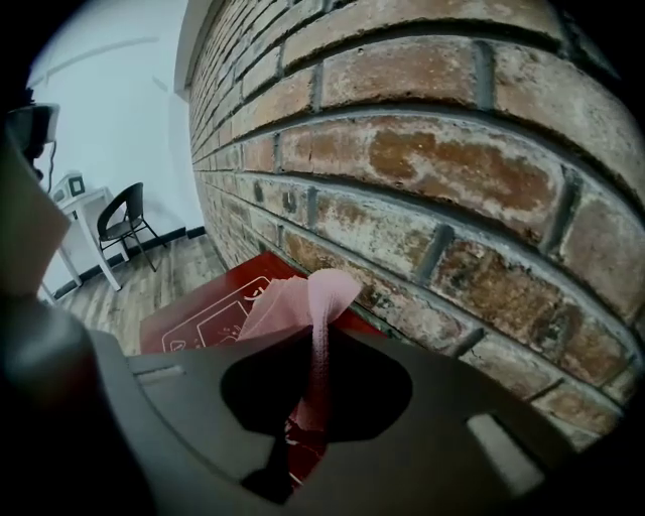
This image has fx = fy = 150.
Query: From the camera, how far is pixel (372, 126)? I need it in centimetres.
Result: 8.1
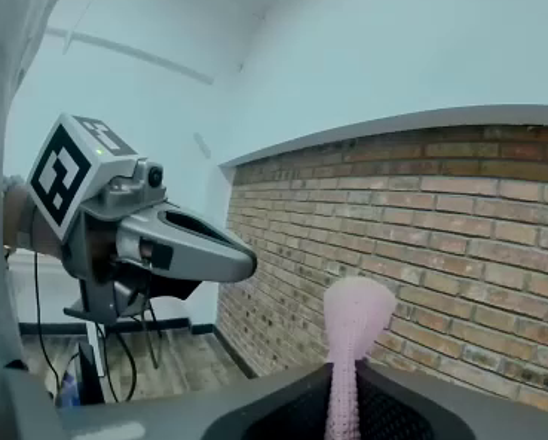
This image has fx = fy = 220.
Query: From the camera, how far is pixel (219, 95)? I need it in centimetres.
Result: 193.0
